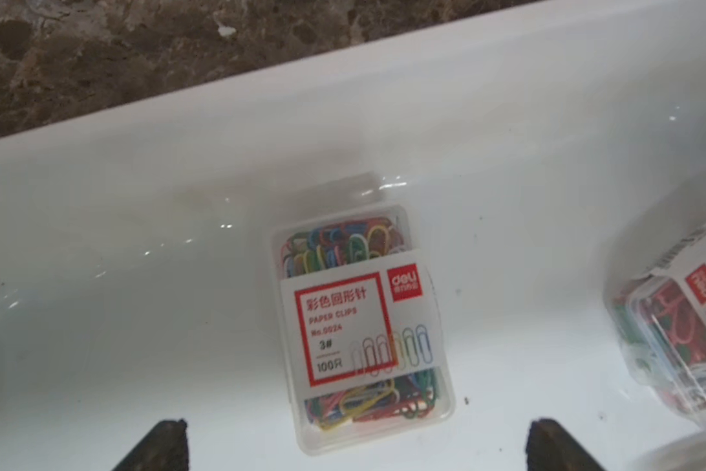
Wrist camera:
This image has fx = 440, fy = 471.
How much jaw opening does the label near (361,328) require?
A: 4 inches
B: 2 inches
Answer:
B
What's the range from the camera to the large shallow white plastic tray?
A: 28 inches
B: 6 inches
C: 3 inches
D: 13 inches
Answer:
B
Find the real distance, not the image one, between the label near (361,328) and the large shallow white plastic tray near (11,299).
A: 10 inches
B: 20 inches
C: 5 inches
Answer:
C
